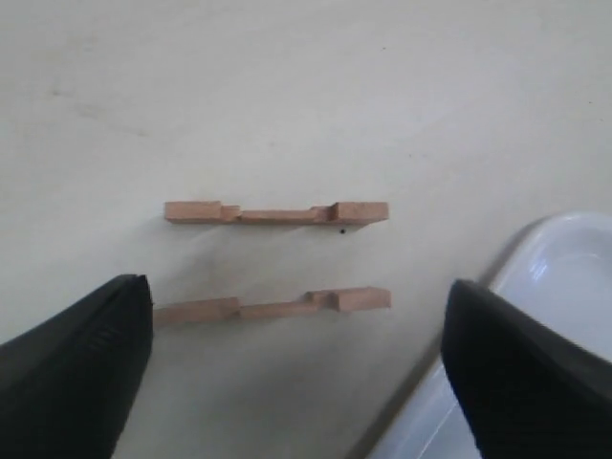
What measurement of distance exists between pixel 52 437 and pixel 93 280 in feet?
0.32

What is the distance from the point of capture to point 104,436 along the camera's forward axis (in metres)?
0.10

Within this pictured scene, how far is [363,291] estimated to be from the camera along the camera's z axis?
175 mm

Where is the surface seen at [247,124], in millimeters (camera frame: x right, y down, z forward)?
(-22, -32, 182)

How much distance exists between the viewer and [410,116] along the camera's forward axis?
19.1cm

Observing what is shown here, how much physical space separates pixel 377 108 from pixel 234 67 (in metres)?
0.06

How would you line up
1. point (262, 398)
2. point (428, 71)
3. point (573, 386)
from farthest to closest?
point (428, 71), point (262, 398), point (573, 386)

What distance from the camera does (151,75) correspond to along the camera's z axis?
0.595ft

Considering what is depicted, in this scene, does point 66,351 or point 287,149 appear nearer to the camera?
point 66,351

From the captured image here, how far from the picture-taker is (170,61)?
7.21 inches

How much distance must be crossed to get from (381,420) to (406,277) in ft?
0.17

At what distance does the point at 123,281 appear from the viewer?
0.11 metres

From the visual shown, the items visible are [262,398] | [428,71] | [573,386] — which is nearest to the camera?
[573,386]

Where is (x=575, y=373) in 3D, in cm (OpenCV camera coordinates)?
(4.3, 2.6, 7.5)

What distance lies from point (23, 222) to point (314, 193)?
104 millimetres

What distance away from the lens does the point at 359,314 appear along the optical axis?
0.579ft

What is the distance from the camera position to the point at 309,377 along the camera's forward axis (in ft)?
0.56

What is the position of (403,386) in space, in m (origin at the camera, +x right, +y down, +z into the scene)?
(0.036, 0.066, 0.175)

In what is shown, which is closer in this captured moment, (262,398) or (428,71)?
(262,398)

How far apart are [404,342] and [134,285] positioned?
4.25 inches

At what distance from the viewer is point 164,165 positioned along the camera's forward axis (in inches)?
6.93

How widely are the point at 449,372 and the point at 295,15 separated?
5.78 inches

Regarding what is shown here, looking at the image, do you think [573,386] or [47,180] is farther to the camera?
[47,180]
